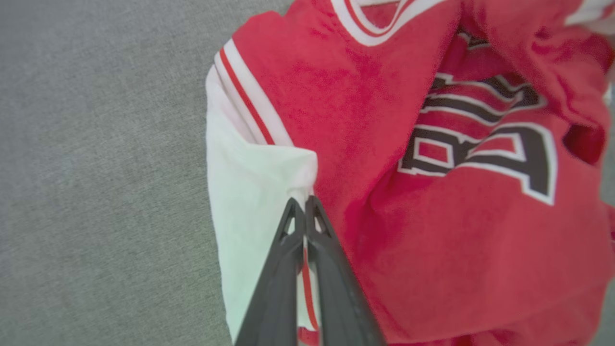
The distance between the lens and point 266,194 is 11.8 centimetres.
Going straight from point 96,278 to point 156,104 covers 10.9 centimetres.
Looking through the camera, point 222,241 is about 12.6 centimetres away.
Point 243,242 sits 12.2 centimetres from the camera.
